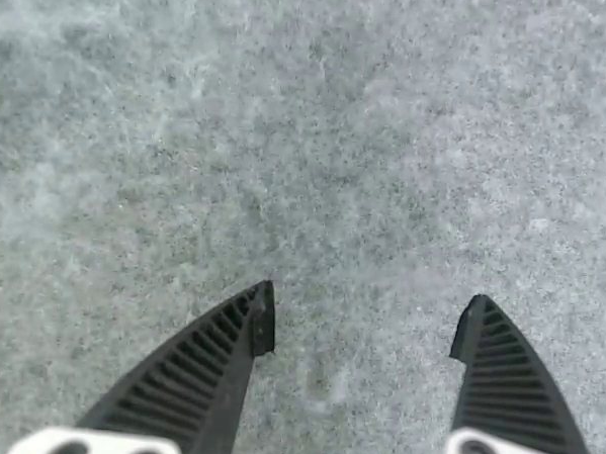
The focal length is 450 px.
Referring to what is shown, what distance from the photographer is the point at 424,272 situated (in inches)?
7.00

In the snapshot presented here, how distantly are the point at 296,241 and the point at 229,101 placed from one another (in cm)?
5.7

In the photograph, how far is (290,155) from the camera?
172 millimetres

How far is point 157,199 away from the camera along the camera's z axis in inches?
6.25

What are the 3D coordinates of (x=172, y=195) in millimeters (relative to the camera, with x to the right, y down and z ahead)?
(-46, -11, 160)

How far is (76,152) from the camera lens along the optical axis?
15.5cm

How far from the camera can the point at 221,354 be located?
100mm

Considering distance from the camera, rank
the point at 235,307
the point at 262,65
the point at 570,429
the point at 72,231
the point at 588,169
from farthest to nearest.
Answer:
the point at 588,169, the point at 262,65, the point at 72,231, the point at 235,307, the point at 570,429

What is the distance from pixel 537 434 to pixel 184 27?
16.4 cm

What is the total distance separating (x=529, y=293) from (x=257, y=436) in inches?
4.76

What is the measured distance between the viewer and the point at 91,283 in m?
0.151

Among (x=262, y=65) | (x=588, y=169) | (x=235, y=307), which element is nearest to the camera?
(x=235, y=307)

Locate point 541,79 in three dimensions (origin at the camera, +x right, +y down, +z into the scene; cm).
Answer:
(10.6, -6.5, 20.2)

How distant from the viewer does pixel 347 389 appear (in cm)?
16.6

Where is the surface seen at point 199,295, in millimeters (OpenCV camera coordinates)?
(-36, 24, 158)

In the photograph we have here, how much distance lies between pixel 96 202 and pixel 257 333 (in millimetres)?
77

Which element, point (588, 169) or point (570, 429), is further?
point (588, 169)

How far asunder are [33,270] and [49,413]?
0.148 ft

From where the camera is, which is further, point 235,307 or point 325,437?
point 325,437

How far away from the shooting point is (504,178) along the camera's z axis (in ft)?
0.628

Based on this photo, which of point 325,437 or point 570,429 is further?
point 325,437

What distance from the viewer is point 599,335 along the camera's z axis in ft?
0.630

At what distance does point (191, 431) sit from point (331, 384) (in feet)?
0.300
